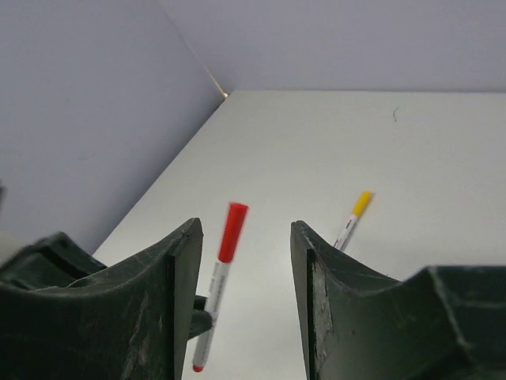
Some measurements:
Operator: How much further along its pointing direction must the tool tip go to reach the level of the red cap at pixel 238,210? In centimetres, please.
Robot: approximately 3.0cm
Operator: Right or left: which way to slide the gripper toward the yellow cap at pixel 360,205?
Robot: right
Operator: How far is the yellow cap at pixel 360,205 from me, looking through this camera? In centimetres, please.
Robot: approximately 44.0cm
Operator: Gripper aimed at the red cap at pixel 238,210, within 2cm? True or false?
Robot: false
